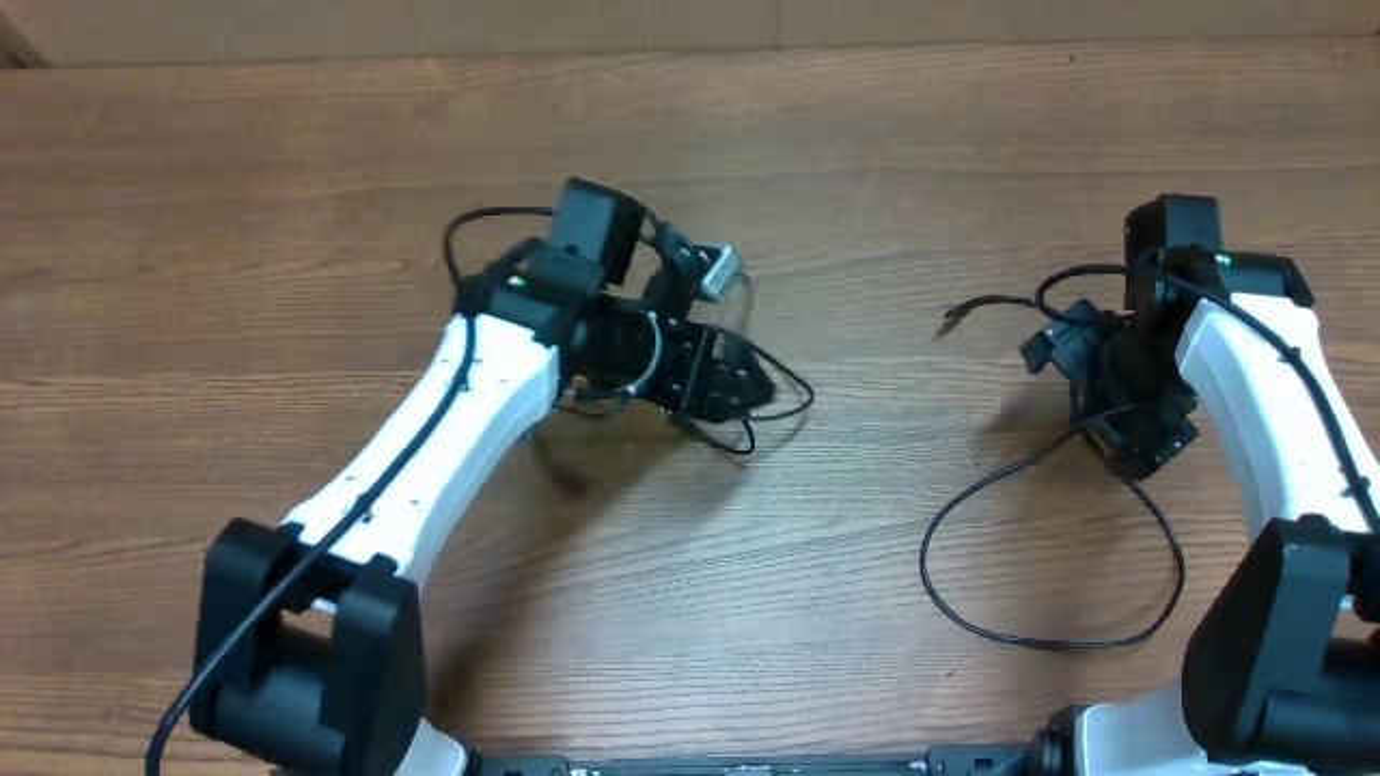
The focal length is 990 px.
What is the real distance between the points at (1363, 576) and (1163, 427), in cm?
30.2
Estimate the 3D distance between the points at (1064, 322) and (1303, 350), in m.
0.265
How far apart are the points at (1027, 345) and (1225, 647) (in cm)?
36.9
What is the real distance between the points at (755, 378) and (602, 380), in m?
0.125
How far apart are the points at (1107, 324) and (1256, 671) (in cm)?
38.6
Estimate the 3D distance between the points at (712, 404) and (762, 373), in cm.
6.6
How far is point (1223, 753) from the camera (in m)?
0.458
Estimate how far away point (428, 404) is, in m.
0.508
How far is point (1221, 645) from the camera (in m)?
0.470
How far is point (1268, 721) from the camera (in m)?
0.446
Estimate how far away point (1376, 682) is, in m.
0.449
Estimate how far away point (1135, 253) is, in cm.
69.3
